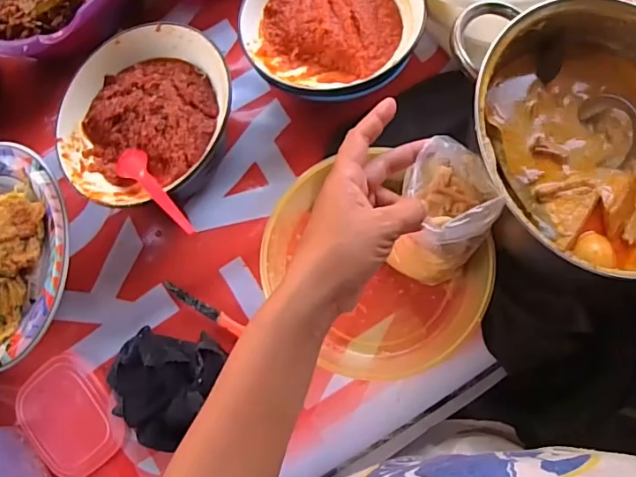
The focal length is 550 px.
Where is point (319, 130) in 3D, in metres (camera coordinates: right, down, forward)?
(0.000, -0.109, 0.545)

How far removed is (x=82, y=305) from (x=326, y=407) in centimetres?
27.0

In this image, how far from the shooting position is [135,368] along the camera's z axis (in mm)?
488

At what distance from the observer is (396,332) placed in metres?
0.502

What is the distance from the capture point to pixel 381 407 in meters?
0.486

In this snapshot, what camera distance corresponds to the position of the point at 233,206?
20.81 inches

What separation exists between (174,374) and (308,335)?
22.3cm

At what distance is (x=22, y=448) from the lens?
0.502 metres

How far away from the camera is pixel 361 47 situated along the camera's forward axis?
48.9cm

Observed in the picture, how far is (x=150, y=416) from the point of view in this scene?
1.585ft

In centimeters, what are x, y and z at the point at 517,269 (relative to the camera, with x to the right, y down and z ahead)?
(17.9, 2.8, 46.7)

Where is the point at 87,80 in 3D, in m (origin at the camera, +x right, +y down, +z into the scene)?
(-0.228, -0.149, 0.476)

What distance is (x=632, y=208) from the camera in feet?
1.437

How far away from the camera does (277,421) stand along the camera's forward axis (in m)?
0.318
